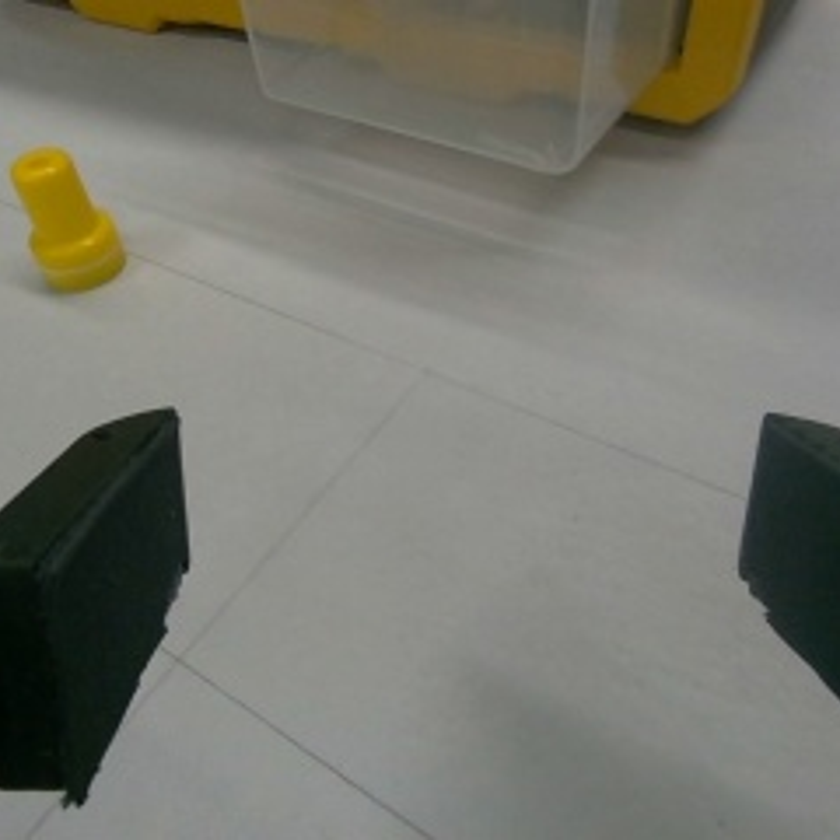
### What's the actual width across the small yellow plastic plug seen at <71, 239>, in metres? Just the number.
0.020

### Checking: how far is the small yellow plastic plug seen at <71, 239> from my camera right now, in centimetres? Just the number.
22.5

